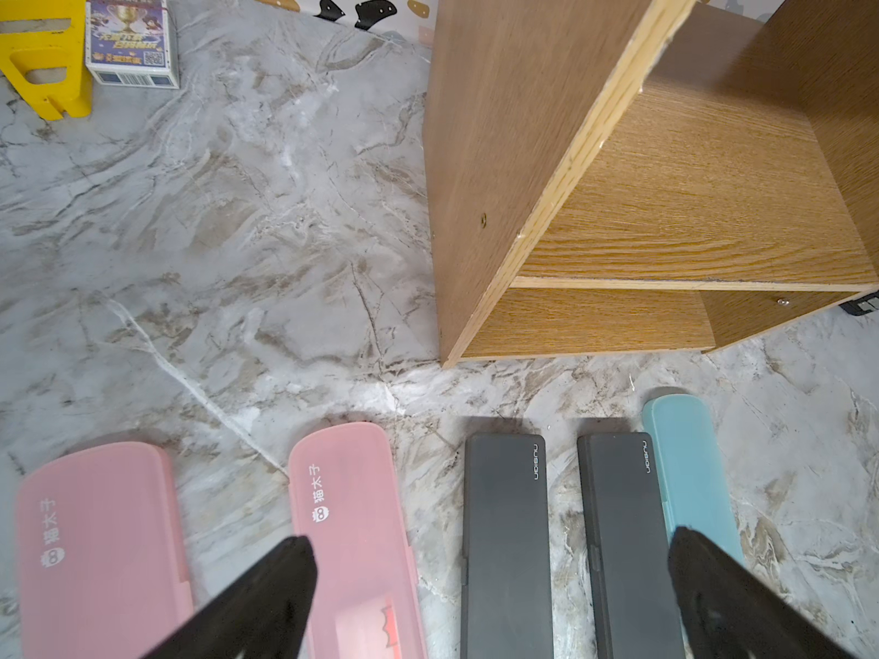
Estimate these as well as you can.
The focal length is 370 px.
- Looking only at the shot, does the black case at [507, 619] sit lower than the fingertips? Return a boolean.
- True
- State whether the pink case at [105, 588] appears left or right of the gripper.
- Left
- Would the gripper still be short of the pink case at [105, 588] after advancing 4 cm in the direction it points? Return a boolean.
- True
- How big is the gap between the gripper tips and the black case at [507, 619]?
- 23.0 cm
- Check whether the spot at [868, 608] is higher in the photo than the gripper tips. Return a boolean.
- False
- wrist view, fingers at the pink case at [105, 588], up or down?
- Down
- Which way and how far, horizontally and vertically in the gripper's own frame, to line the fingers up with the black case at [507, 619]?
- Right by 1.1 cm and down by 20.8 cm
